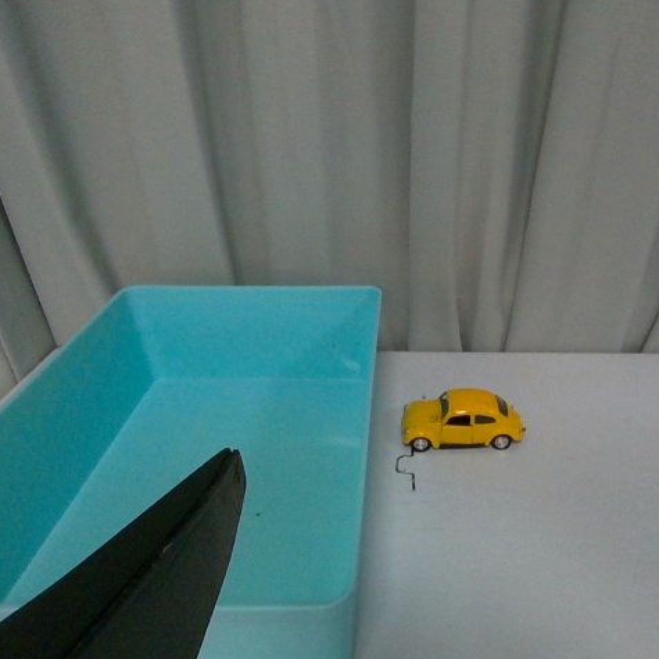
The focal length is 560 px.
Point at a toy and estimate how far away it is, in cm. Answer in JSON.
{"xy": [469, 418], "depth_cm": 46.4}
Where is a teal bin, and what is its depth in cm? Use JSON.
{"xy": [182, 373], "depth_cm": 55.7}
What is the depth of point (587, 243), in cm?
52.7
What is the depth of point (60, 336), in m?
0.598
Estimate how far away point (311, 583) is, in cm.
36.3
